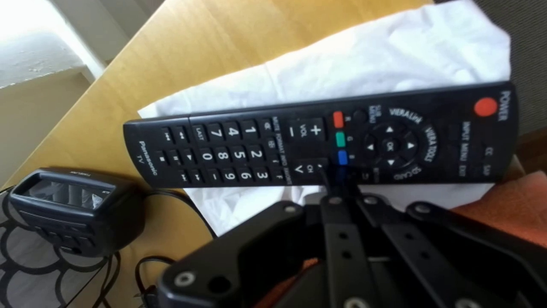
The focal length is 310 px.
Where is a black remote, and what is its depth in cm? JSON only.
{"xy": [316, 145], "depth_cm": 16.9}
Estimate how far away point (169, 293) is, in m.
0.079
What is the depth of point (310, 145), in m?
0.170
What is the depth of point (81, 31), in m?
0.561
